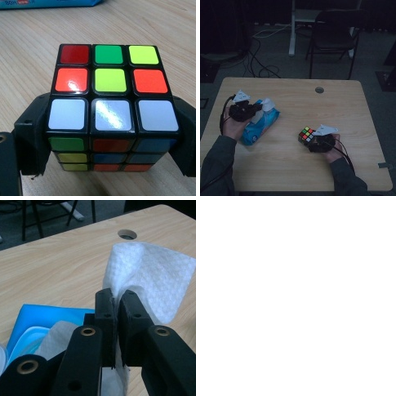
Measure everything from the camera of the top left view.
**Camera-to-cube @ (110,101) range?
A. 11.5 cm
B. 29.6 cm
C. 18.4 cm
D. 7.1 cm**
D. 7.1 cm

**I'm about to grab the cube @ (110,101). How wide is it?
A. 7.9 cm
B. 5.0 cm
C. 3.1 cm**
B. 5.0 cm

